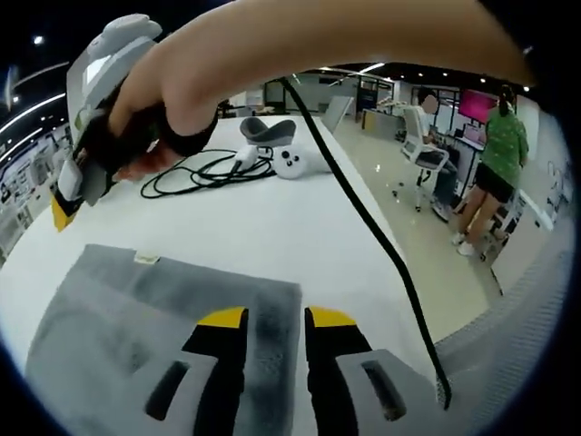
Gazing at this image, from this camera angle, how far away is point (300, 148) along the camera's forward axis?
1.161 feet

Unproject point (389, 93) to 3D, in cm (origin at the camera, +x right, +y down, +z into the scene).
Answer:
(352.8, -432.1, 470.1)

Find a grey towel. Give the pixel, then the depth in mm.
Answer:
[136, 317], 127 mm

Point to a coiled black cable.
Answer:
(200,173)

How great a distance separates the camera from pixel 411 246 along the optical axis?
52.97 inches

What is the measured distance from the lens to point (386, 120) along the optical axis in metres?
4.386

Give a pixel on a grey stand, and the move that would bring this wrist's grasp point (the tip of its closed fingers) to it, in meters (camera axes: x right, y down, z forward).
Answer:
(269, 133), offset (-0.039, -0.277, 0.333)

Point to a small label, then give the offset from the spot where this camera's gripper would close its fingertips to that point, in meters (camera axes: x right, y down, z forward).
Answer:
[145,259], offset (-0.168, -0.004, 0.063)

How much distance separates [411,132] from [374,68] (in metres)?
5.412

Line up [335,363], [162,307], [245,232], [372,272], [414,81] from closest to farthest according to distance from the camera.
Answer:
[335,363] < [162,307] < [372,272] < [245,232] < [414,81]

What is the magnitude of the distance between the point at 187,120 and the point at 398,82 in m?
7.485

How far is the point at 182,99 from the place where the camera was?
0.071m

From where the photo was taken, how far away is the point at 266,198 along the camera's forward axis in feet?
0.991

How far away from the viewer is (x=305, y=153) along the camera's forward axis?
350 mm

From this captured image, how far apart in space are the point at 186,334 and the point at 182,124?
15.6cm

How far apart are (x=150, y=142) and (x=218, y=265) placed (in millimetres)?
137

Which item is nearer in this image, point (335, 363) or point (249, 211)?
point (335, 363)

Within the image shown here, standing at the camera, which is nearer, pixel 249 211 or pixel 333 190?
pixel 249 211

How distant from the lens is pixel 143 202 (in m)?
0.298

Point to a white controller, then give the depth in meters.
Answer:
[295, 163], 0.346 meters

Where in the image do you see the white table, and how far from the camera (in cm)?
(272, 226), 24.5 cm

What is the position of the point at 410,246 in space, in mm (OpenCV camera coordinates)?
(1042, 209, 1345)

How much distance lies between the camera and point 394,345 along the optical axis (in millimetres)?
117
